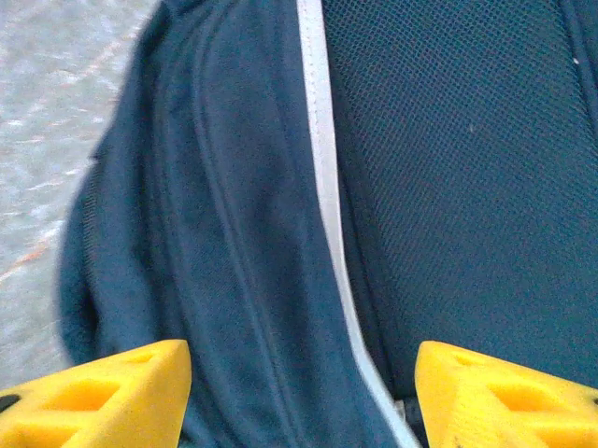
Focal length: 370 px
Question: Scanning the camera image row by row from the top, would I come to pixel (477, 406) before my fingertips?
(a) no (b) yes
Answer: (a)

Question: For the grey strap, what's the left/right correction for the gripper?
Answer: right: 0.4 cm

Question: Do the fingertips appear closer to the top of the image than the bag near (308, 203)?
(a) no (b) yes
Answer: (a)

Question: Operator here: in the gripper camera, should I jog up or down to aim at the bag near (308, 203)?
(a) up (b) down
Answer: (a)

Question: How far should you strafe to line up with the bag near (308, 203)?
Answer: right: 0.2 cm

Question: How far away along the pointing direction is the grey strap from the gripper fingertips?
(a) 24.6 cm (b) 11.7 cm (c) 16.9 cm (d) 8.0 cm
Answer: (d)

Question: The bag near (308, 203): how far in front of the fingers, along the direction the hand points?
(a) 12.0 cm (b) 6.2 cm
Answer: (b)

